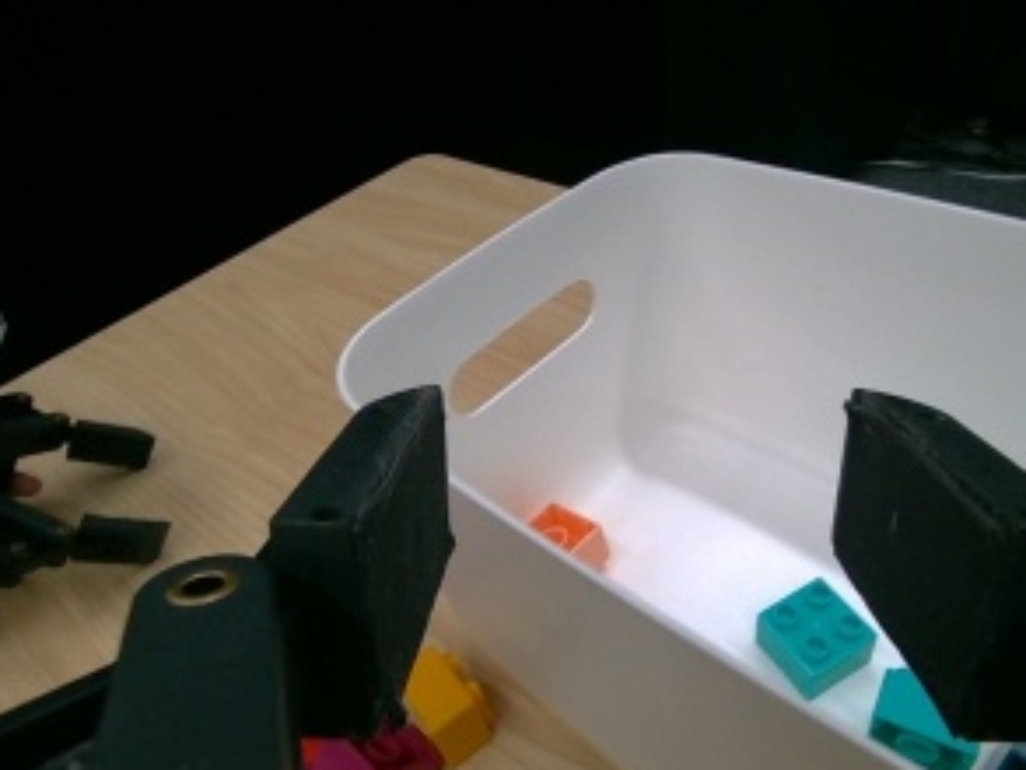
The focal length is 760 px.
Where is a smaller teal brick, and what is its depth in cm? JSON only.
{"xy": [814, 635], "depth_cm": 27.8}
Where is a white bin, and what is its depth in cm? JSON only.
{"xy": [793, 288], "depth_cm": 31.1}
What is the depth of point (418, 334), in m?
0.26
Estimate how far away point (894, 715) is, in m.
0.24
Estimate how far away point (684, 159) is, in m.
0.31
